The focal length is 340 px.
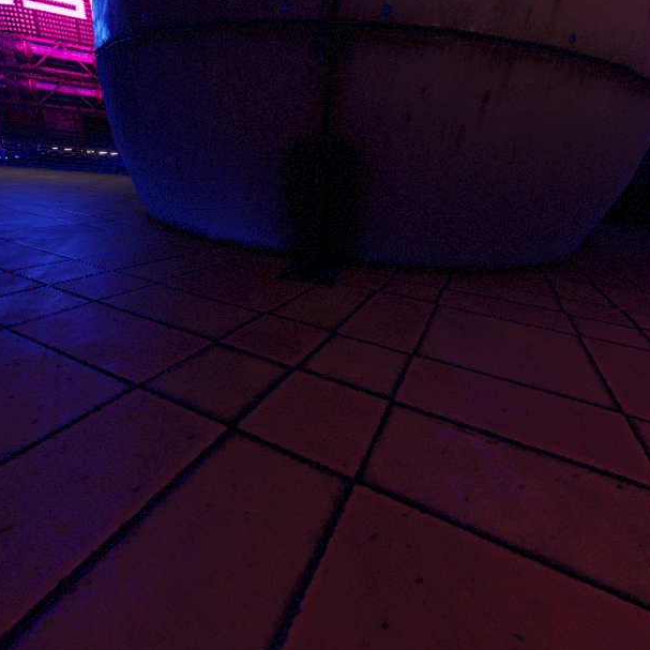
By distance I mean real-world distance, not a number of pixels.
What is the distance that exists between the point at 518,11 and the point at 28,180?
949 centimetres

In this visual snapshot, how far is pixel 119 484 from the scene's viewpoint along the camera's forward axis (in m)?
0.92

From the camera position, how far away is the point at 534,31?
234 cm

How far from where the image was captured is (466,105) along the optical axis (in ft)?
8.23

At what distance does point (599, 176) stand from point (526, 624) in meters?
3.85

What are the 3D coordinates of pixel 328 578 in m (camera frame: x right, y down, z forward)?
(0.01, 0.56, 0.76)

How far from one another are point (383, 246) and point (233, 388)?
7.40ft

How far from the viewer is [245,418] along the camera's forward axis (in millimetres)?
1206

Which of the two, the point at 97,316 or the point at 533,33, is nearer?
the point at 97,316

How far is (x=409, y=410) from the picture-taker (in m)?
1.34

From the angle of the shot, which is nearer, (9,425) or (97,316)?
(9,425)

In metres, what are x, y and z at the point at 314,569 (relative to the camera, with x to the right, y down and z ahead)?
(-0.03, 0.55, 0.78)

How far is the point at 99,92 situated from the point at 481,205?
1532 inches

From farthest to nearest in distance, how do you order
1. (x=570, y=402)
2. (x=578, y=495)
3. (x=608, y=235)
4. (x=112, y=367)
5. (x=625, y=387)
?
(x=608, y=235)
(x=625, y=387)
(x=570, y=402)
(x=112, y=367)
(x=578, y=495)

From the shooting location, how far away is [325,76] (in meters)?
2.44

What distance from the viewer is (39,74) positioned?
29248mm

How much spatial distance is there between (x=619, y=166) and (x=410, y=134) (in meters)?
2.30

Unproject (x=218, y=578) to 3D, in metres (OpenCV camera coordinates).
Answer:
(-0.23, 0.55, 0.74)

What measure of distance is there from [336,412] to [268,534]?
51cm

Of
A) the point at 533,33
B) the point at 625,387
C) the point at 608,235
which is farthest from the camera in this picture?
the point at 608,235

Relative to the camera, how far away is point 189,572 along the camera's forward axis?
0.75 meters

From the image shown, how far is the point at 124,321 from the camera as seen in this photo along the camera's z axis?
1.78m
